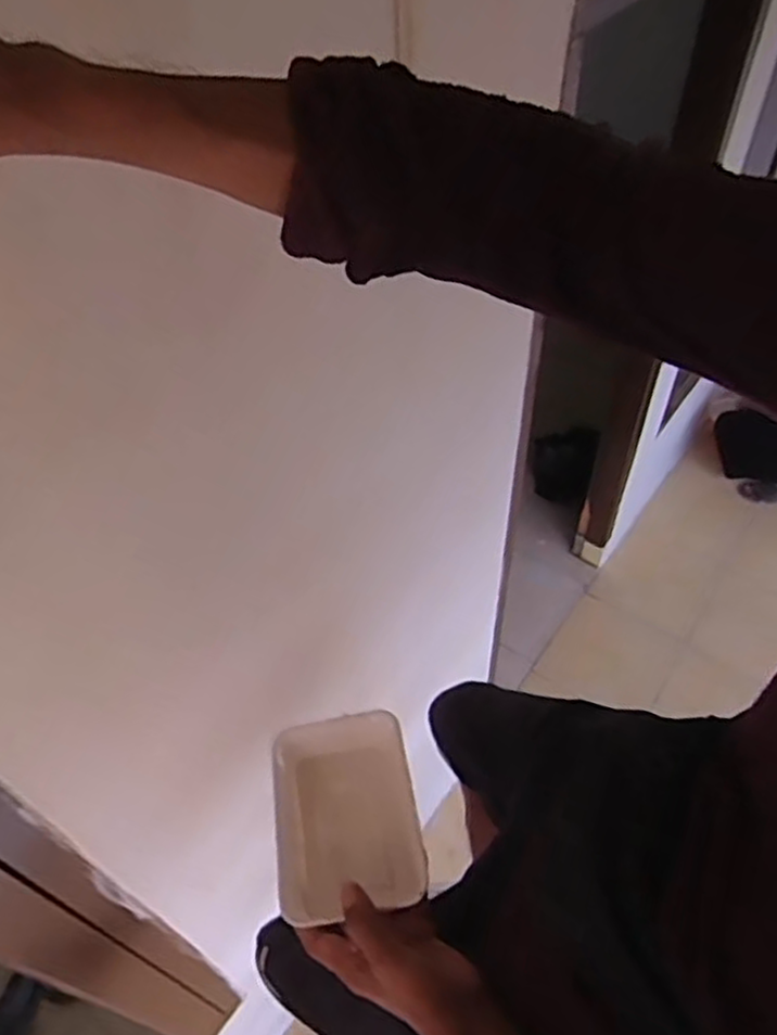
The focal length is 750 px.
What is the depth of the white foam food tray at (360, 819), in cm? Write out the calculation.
Edge pixels: (340, 717), (340, 923)
Physical size ≈ 17.6 cm
Size in the image = 923 − 717 = 206 px
Depth = focal length × physical size / size in the image = 750 × 17.6 / 206 = 64.1 cm
